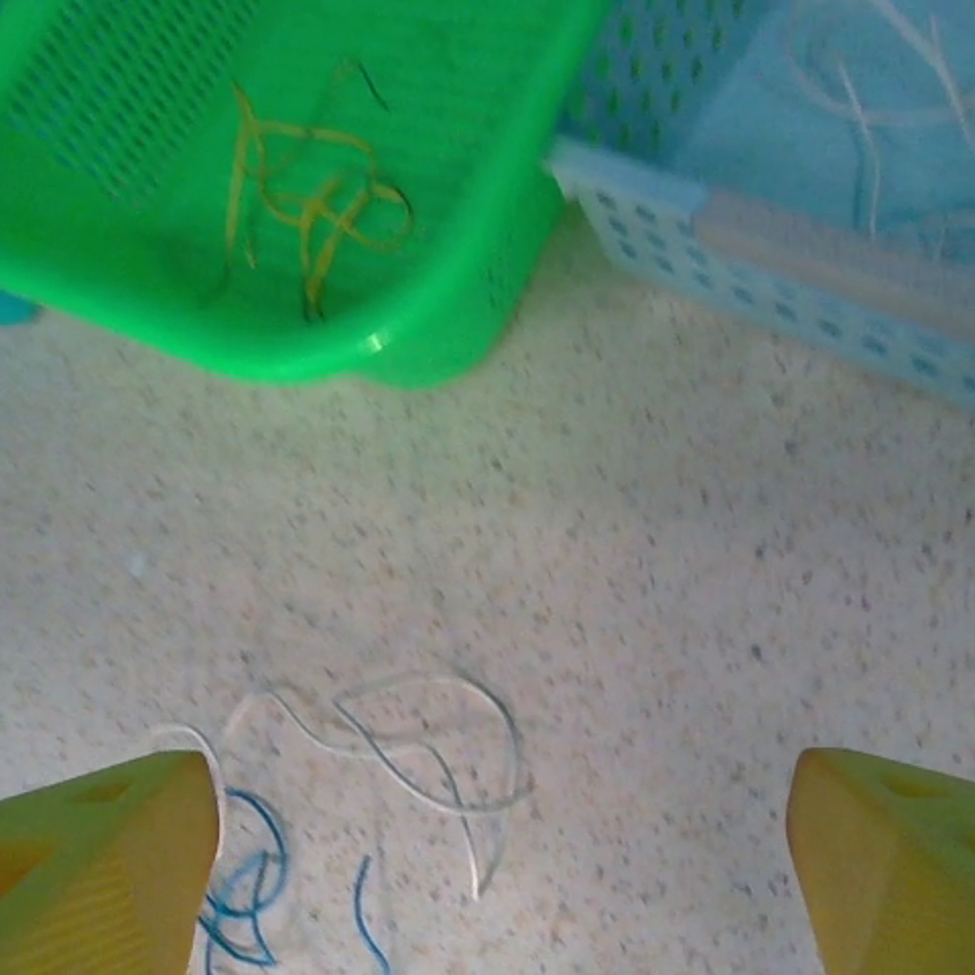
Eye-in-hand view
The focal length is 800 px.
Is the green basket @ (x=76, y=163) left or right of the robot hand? Left.
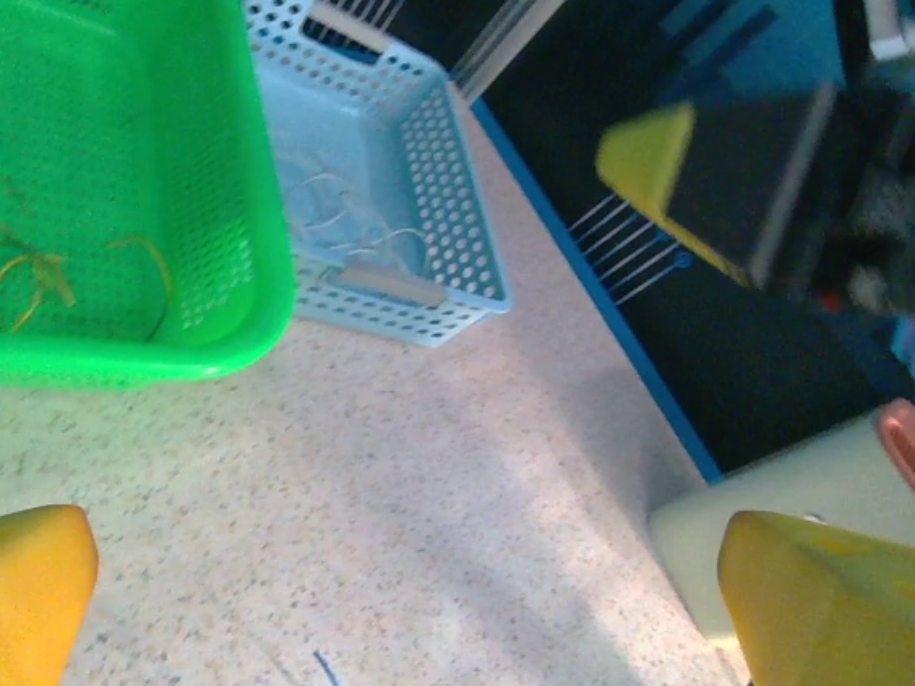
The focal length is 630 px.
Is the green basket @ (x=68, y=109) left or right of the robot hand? Left.
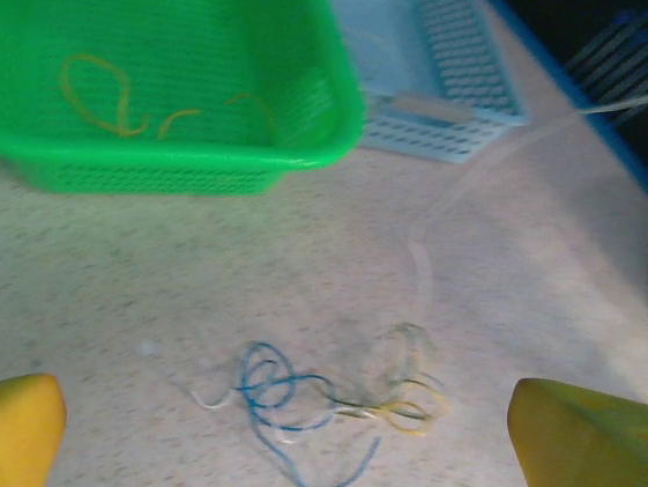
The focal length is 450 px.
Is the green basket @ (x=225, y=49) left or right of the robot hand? Left.
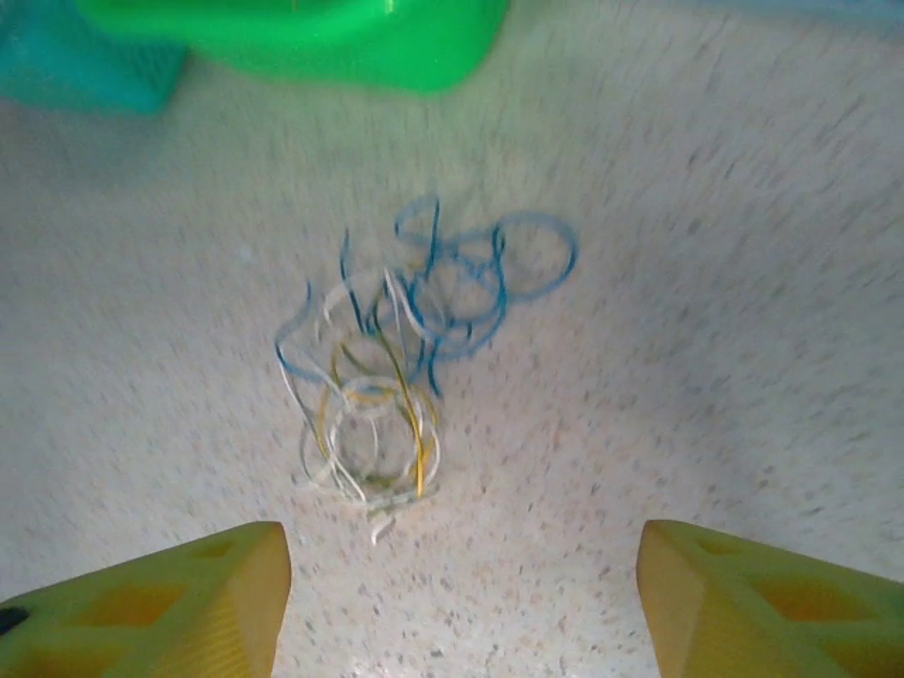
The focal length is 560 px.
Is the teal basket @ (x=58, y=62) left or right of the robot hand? Left.
